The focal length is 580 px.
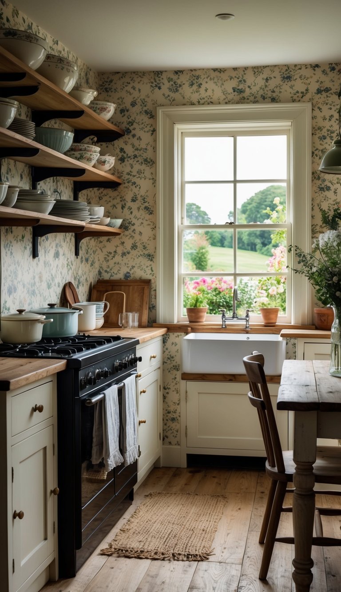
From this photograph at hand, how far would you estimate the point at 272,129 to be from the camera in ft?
13.8

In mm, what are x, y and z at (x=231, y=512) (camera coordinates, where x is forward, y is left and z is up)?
(3225, -339, -1211)

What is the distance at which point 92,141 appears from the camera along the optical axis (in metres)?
4.06

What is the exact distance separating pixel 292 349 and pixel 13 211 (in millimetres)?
2207

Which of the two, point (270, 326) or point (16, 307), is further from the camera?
point (270, 326)

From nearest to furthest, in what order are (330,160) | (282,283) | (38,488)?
(38,488) < (330,160) < (282,283)

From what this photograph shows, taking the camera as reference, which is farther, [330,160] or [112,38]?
[112,38]

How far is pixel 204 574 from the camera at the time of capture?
8.28 feet

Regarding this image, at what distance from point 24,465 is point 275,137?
306 centimetres

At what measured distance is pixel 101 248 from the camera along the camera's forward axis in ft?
14.1

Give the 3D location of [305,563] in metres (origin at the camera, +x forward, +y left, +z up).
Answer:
(2.10, -0.49, -0.97)

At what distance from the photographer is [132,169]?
13.9 feet

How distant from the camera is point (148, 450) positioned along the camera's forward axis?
3672 millimetres

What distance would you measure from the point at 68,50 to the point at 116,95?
0.60 meters

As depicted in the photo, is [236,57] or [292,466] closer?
[292,466]

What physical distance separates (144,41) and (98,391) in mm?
2213

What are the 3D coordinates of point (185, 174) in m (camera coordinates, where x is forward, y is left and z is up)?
(4.34, -0.12, 0.91)

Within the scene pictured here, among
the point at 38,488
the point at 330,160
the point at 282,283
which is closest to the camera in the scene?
the point at 38,488

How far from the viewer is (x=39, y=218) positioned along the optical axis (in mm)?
2703

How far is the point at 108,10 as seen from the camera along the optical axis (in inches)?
123

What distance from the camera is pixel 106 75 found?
4238 mm

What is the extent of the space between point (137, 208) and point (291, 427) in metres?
1.89

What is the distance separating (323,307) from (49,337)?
76.8 inches
